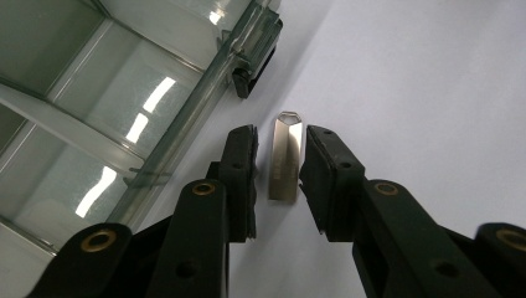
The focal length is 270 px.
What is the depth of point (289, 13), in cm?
12.7
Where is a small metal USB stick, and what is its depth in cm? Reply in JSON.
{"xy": [285, 160], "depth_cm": 11.0}
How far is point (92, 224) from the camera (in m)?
0.109
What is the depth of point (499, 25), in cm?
13.4
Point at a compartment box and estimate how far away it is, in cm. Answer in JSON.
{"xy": [93, 93], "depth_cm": 11.6}
